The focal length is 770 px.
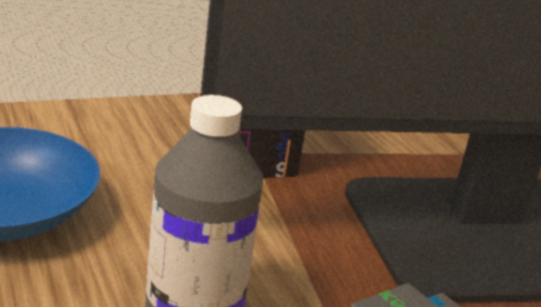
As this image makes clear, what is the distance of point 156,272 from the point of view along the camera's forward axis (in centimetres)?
49.0

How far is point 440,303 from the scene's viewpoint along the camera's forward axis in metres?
0.53

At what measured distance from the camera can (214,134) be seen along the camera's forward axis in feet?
1.48

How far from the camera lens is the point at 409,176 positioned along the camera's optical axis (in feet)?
2.45

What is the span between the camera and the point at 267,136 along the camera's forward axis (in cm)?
68.4

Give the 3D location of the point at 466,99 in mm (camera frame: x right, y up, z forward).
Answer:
(146, 41, 591)

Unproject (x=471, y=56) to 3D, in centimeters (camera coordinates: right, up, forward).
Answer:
(14.5, 7.1, 57.4)

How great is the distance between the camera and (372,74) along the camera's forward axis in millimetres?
563

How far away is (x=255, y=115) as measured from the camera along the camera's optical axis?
0.56 m

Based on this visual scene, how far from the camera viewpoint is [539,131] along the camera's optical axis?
2.034 ft

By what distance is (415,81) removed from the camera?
1.881ft

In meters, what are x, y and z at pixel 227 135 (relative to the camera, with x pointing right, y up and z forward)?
(-0.025, 0.011, 0.455)
